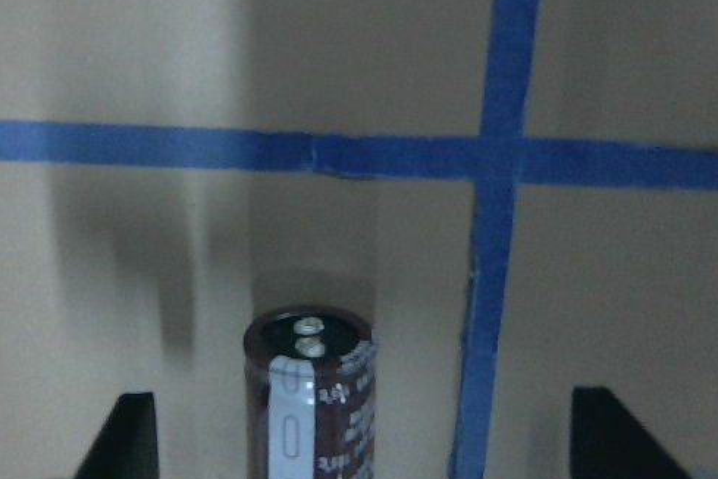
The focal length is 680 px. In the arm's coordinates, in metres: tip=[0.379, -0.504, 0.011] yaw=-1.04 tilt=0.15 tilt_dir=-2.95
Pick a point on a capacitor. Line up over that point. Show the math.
Capacitor: at (309, 353)
Where the gripper would land: (357, 405)
Offset right in the picture ≈ -0.011 m
Offset up in the picture ≈ 0.020 m
Picture right, in the arm's axes = (cos(yaw), sin(yaw)) = (cos(-1.04), sin(-1.04)) = (0.506, -0.862)
Picture up, in the arm's axes = (-sin(yaw), cos(yaw)) = (0.862, 0.506)
Move = offset right * picture right + offset up * picture up = -0.011 * (0.506, -0.862) + 0.020 * (0.862, 0.506) = (0.012, 0.020) m
Goal = tip + move = (0.379, -0.504) + (0.012, 0.020) = (0.391, -0.484) m
Length of the move = sqrt(0.012^2 + 0.020^2) = 0.023 m
Lined up before moving (within 0.02 m)? 0.023 >= 0.02, so no
